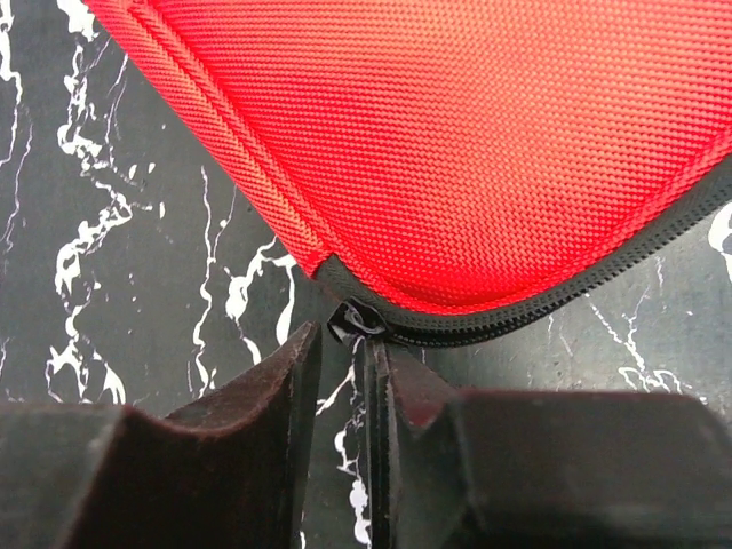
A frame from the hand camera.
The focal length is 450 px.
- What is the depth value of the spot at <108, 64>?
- Approximately 9.6 in.
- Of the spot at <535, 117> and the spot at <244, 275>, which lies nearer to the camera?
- Going with the spot at <535, 117>.
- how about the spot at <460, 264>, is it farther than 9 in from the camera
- No.
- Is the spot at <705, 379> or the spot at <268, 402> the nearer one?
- Going with the spot at <268, 402>.
